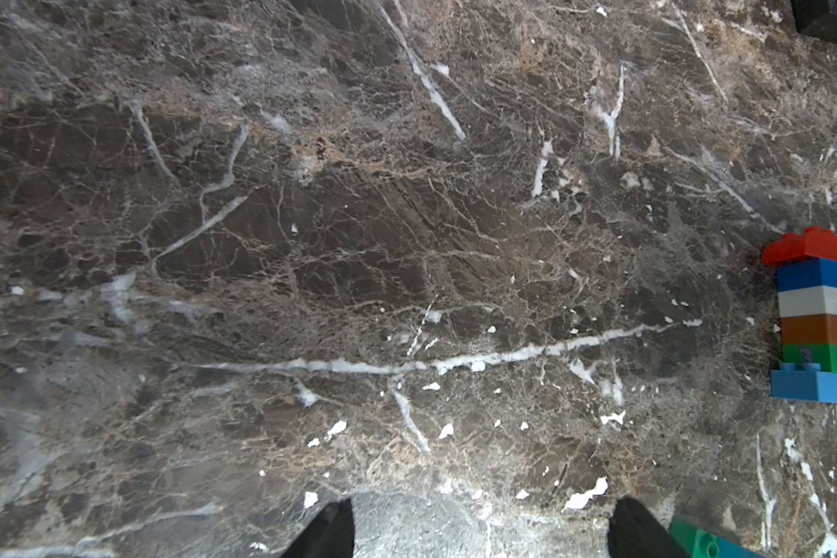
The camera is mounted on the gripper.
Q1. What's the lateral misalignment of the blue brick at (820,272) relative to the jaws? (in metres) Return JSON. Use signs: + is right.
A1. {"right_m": 0.249}

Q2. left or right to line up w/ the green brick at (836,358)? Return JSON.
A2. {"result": "right"}

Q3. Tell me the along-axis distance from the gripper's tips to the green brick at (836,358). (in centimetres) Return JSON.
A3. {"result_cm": 16.6}

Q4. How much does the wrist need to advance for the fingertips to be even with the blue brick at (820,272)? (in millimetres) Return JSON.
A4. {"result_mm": 200}

